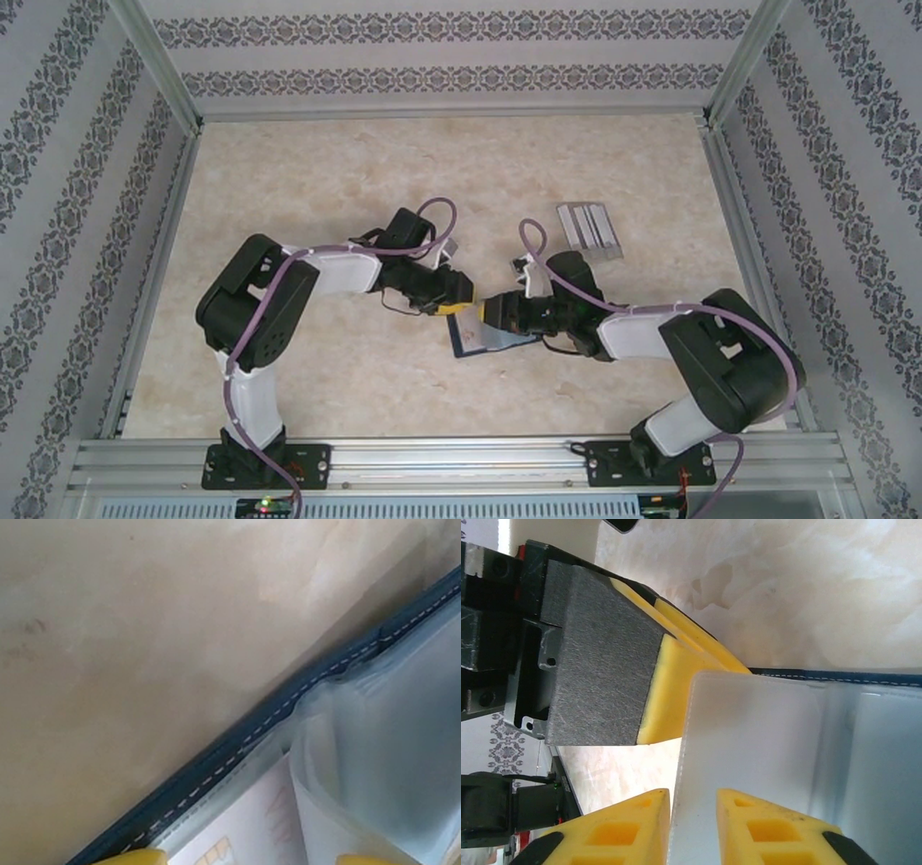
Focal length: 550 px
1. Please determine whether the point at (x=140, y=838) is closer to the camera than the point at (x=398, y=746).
yes
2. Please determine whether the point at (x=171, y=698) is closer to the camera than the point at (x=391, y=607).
yes
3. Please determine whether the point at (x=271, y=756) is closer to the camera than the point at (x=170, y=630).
no
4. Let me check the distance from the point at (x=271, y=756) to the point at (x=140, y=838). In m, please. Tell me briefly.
roughly 0.032 m
